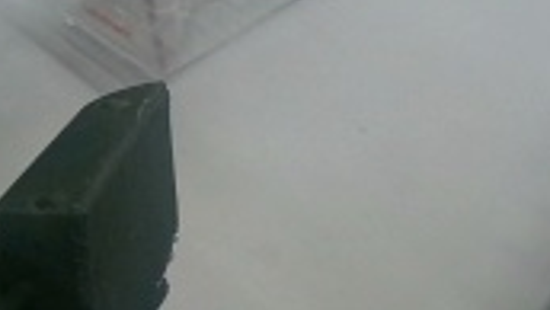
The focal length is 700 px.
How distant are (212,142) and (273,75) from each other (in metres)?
0.049

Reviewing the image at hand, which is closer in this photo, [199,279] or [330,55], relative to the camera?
[199,279]

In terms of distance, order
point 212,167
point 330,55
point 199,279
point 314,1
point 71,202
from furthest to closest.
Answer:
point 314,1 → point 330,55 → point 212,167 → point 199,279 → point 71,202

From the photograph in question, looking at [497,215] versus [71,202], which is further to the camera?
[497,215]

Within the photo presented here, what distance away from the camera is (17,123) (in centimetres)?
30.4

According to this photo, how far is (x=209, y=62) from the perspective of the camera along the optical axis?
32.6cm

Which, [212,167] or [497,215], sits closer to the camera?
[497,215]

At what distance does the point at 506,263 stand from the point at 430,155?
0.057 meters

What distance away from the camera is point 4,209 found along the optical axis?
73mm

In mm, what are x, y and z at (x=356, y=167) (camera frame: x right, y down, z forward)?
(33, 5, 276)

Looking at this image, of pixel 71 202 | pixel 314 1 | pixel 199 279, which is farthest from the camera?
pixel 314 1

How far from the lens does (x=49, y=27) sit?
0.353 meters

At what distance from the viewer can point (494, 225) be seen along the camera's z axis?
252mm

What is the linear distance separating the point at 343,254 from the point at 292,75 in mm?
102

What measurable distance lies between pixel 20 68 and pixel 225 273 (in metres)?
0.155

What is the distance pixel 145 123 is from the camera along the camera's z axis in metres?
0.091

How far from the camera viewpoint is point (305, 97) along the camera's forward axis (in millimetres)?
307

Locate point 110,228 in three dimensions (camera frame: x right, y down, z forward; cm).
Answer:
(-1.8, 0.8, 7.8)

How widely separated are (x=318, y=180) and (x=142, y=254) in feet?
0.616

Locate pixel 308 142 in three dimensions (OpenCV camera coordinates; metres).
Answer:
(0.014, -0.005, 0.287)

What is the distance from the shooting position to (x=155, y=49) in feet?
0.988

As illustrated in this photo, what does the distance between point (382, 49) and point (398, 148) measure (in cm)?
6.5

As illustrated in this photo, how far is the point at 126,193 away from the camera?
0.083 m
